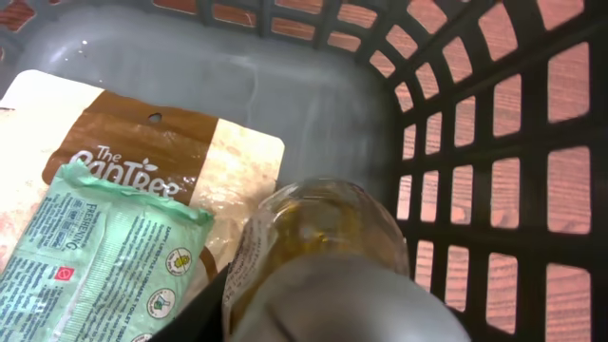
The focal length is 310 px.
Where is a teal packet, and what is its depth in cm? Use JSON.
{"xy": [96, 278], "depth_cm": 13.3}
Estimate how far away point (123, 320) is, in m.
0.132
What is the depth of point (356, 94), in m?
0.212
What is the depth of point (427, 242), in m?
0.158
